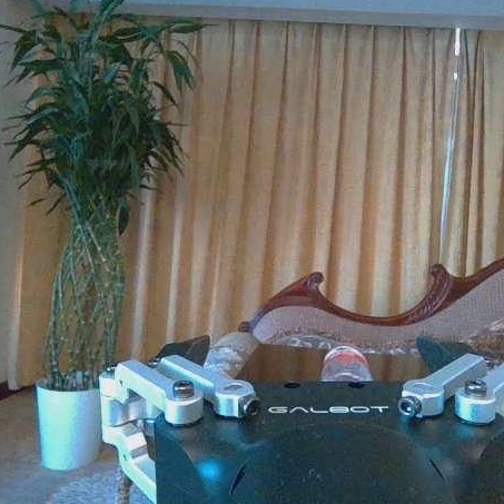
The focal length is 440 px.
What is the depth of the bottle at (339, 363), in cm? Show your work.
Physical span: about 5.8 cm
Opposite edges: (324, 363), (367, 363)
Span in the image = 367 - 324 = 43 px
Depth = focal length * physical span / span in the image = 440 * 5.8 / 43 = 59.3 cm
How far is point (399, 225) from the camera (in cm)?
253.4
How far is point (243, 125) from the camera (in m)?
2.599
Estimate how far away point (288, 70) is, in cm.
259.4
